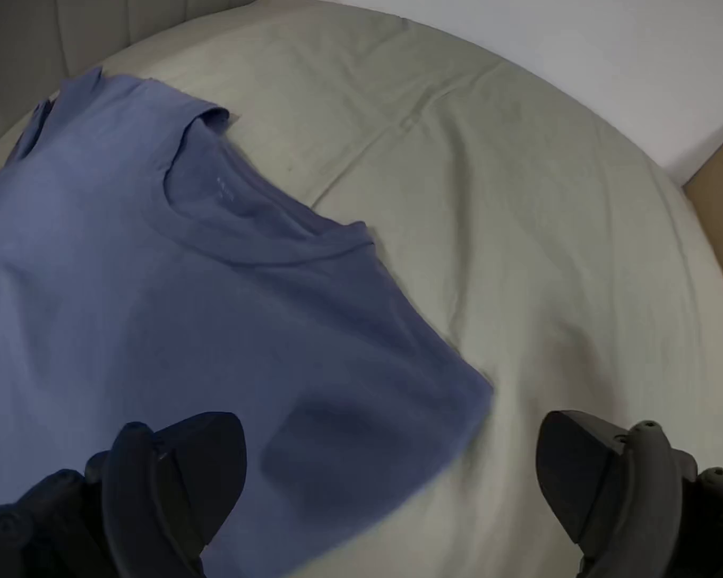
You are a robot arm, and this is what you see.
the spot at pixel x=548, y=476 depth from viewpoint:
6.9 cm
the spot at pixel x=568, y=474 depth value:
6.1 cm
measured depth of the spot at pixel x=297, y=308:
14.6 cm
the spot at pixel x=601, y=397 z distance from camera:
14.9 cm
